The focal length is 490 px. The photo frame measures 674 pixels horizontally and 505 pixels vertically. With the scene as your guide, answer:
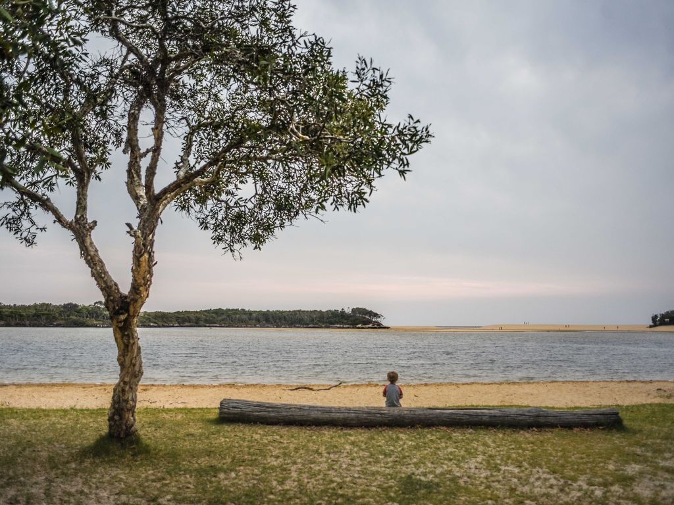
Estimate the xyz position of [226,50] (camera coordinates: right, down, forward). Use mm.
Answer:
(-2207, -4038, 9789)

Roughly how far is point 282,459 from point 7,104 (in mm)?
8851

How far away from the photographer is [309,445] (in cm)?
1192

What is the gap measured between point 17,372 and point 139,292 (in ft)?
115

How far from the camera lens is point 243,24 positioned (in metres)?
10.8

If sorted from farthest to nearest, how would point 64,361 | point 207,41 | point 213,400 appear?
1. point 64,361
2. point 213,400
3. point 207,41

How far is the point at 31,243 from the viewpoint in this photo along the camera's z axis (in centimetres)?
1373

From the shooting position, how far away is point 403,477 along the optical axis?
32.2 ft

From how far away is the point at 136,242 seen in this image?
10594 mm

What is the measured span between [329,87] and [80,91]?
6.84 m

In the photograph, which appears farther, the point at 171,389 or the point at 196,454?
the point at 171,389

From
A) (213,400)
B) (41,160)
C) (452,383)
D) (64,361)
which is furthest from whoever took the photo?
(64,361)

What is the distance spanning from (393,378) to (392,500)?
6.46m

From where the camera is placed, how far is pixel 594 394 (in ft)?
82.8

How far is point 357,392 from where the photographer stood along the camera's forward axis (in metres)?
26.0

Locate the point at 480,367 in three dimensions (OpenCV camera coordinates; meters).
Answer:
(13.37, 10.79, 45.69)

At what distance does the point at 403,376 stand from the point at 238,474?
29.4m

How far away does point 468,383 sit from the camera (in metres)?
32.0

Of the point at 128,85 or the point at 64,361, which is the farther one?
the point at 64,361

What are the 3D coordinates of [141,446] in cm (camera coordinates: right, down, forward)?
(-434, 429, 1083)

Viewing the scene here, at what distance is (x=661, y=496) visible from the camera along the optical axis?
848 cm

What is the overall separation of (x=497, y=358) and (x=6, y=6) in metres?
60.9

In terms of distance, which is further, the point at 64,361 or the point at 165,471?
the point at 64,361
